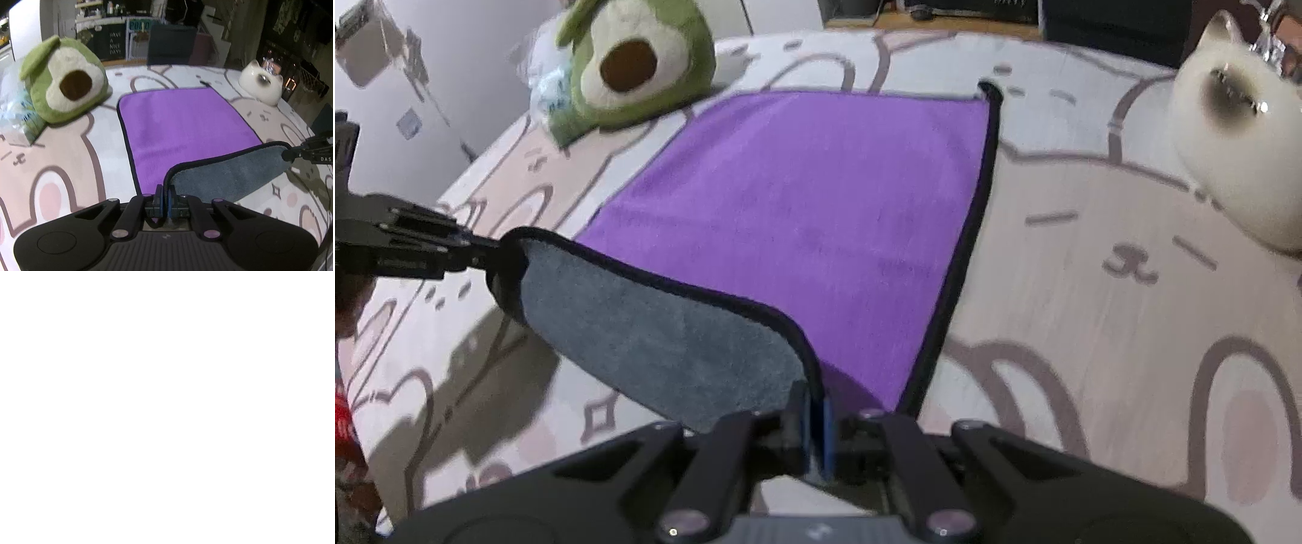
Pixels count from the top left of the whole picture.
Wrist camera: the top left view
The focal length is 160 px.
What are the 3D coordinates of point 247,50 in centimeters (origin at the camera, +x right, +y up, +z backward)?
(158.0, 196.4, -220.7)

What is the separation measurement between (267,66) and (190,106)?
1.220 ft

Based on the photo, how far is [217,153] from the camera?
27.5cm

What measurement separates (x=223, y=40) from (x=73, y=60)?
2.449 metres

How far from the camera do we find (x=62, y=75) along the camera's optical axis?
8.63 inches

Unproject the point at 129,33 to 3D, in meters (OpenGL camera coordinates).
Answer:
(-0.441, 1.418, -1.430)

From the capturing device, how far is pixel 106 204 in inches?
3.43

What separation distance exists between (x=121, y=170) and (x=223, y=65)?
2.728m

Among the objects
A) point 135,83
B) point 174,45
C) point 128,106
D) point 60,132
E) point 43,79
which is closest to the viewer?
point 43,79

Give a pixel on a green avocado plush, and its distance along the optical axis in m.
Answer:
(64, 83), 0.227 m

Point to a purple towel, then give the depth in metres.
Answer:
[183, 125], 0.307 metres

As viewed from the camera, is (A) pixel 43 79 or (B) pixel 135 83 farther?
(B) pixel 135 83

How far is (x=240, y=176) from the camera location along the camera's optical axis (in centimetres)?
22.2

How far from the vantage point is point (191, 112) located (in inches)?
13.40

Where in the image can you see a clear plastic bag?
(14, 108)

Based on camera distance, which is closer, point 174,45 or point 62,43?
point 62,43

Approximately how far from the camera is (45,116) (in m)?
0.226

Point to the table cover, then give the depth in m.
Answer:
(62, 163), 0.221 m

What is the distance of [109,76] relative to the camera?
408 millimetres

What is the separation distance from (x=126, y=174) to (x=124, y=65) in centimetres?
195.1

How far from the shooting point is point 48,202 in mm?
176
